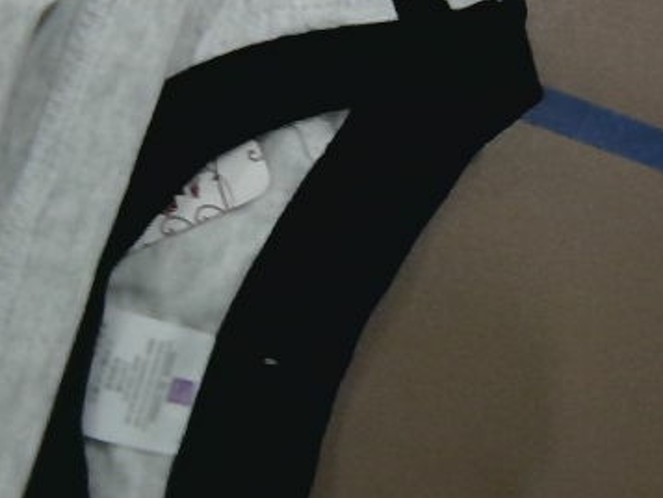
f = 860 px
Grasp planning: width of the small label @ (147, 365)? About 21 millimeters
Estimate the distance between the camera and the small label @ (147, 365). About 174 millimeters
